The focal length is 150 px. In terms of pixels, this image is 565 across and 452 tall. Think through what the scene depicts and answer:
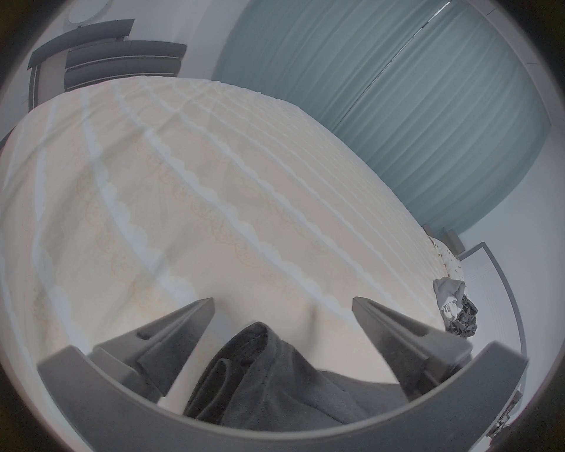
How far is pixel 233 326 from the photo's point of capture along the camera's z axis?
0.095m

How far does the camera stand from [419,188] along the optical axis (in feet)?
3.655

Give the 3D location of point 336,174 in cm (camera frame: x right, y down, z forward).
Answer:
(15.1, -14.2, 39.9)

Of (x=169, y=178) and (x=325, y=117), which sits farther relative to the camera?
(x=325, y=117)

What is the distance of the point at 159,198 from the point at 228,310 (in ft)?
0.378

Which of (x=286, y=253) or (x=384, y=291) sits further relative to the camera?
(x=384, y=291)

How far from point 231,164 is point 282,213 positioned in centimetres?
9.7

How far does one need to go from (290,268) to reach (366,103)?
154.8 centimetres

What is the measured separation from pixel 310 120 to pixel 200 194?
993 millimetres

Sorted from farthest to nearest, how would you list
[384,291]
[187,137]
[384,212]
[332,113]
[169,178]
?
[332,113] > [384,212] > [384,291] > [187,137] > [169,178]

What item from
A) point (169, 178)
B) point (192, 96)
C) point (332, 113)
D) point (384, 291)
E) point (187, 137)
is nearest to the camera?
point (169, 178)

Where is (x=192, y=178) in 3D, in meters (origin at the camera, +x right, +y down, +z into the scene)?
(-0.097, -0.051, 0.148)

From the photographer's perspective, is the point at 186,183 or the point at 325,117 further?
the point at 325,117

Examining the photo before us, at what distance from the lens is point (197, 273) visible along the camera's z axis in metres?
0.104

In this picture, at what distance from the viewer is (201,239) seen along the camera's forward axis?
0.391ft

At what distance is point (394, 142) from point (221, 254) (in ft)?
5.179

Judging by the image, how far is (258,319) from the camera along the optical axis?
107 mm

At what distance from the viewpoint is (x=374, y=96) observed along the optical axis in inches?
36.26

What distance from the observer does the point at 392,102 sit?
2.871 feet

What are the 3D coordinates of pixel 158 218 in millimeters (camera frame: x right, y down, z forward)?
(-104, -6, 107)

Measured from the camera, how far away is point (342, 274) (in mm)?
184

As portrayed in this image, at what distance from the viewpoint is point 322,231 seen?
214 millimetres

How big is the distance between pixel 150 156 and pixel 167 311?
0.541 ft
